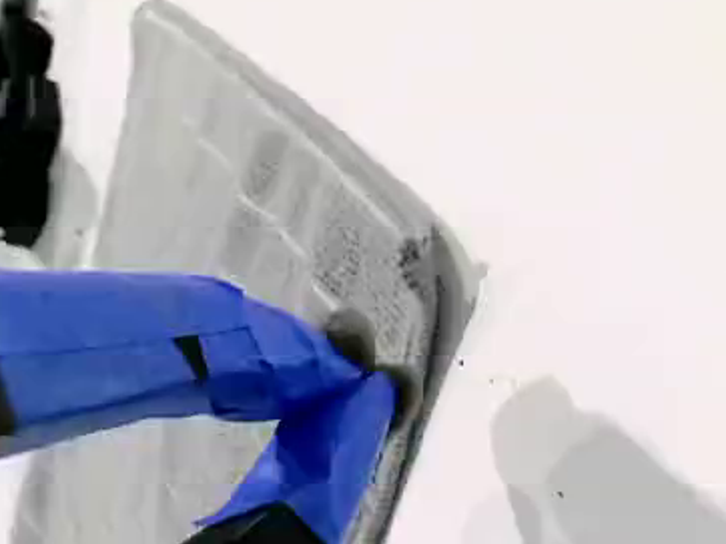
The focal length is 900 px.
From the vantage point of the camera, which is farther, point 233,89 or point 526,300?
point 233,89

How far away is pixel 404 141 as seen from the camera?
0.663 ft

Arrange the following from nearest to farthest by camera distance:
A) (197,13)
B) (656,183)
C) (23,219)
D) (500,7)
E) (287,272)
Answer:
1. (656,183)
2. (500,7)
3. (287,272)
4. (197,13)
5. (23,219)

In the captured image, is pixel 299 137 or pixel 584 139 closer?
pixel 584 139

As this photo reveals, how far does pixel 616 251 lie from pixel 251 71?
6.99 inches

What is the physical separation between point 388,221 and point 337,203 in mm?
28

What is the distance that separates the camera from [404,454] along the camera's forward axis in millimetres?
185

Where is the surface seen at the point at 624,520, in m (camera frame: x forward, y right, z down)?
(0.132, 0.039, 0.037)

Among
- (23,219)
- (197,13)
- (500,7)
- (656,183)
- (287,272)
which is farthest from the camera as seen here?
(23,219)

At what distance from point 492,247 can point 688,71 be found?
5.0 cm

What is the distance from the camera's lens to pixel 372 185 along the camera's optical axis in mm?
210

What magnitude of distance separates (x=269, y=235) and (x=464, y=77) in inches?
3.49

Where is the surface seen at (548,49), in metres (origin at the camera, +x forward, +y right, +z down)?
(0.163, 0.034, -0.040)

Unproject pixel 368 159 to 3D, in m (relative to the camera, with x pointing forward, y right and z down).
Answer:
(0.220, 0.001, -0.027)

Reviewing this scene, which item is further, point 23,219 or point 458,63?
point 23,219

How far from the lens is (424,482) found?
17.7 cm

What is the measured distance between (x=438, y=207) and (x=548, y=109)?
35 millimetres

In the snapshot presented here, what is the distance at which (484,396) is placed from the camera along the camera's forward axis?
6.47 inches

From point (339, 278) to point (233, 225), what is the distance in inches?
2.95

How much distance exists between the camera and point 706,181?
128mm

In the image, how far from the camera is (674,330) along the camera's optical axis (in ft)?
0.423

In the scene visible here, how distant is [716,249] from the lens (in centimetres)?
12.4

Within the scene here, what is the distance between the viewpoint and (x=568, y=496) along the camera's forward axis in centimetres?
14.3
